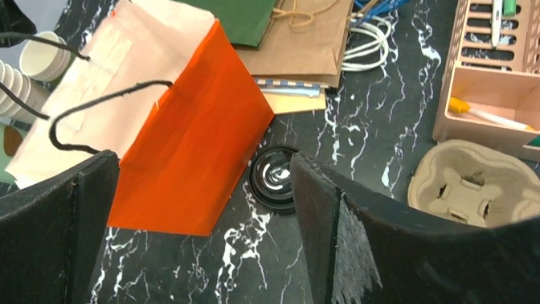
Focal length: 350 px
### Which way must you shift to be aligned with the brown pulp cup carrier located at (x=476, y=187): left or right?
The brown pulp cup carrier located at (x=476, y=187)? right.

### How much more forward travel do the fingers need to be level with the brown pulp cup carrier located at (x=476, y=187)? In m, please.
Approximately 0.101 m.

